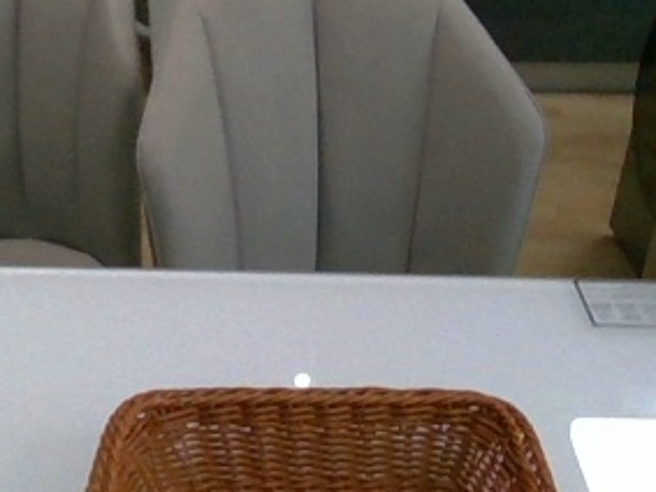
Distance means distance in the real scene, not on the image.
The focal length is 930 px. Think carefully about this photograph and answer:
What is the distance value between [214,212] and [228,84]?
0.472ft

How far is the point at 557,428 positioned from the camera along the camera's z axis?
653mm

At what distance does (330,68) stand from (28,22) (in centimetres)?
45.7

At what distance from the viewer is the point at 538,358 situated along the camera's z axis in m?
0.74

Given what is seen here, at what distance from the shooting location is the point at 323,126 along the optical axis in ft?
3.61

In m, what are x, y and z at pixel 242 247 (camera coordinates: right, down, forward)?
(-0.106, 0.002, 1.127)

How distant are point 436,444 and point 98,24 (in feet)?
2.83

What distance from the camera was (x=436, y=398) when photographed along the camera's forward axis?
0.54 meters

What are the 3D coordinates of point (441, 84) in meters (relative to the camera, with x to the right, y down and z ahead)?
(0.125, -0.178, 1.072)

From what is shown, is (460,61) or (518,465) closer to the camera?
(518,465)

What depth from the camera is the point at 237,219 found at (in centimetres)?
111.1

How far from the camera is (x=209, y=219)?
105.6cm

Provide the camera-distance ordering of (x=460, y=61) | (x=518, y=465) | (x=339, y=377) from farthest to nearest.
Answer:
(x=460, y=61)
(x=339, y=377)
(x=518, y=465)

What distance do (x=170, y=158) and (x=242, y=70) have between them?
146mm

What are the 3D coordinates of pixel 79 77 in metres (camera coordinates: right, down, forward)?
(-0.336, -0.227, 1.248)

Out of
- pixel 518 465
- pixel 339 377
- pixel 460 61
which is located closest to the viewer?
pixel 518 465

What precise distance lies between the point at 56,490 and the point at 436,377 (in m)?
0.29

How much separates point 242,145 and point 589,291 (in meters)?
0.44

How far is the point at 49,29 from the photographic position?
4.082ft

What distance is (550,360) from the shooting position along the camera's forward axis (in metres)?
0.73

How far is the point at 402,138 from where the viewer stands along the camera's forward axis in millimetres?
1100

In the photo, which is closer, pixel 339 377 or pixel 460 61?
pixel 339 377
